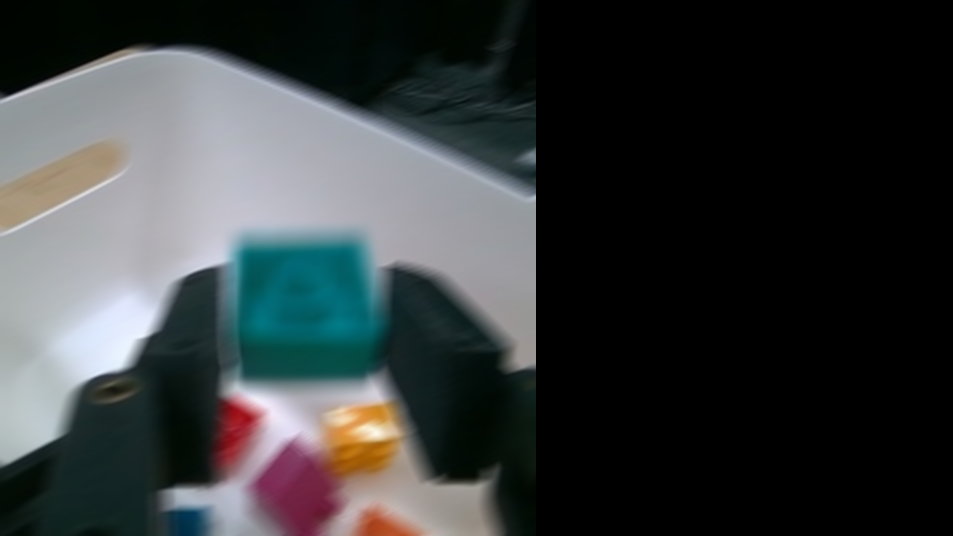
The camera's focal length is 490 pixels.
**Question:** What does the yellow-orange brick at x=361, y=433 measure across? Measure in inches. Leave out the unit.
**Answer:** 1.3

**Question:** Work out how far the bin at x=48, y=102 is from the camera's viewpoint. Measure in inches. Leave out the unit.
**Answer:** 8.9

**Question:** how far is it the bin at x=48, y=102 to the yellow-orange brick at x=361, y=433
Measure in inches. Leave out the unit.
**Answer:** 8.3

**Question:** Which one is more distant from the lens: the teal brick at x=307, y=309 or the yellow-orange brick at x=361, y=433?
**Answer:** yellow-orange brick

